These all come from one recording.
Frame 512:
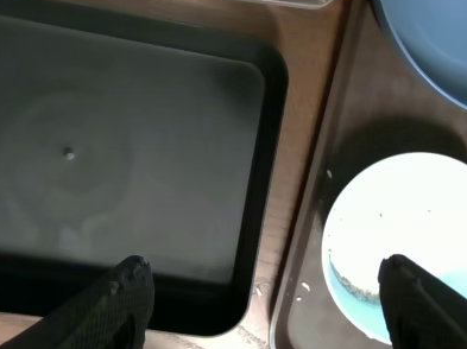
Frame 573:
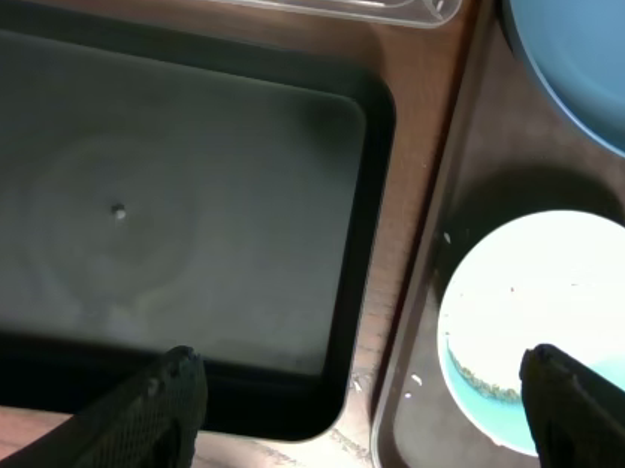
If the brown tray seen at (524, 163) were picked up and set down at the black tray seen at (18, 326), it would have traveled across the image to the left.
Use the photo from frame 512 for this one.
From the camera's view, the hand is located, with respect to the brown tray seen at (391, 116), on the left.
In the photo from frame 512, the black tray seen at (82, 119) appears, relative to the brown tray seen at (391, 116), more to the left.
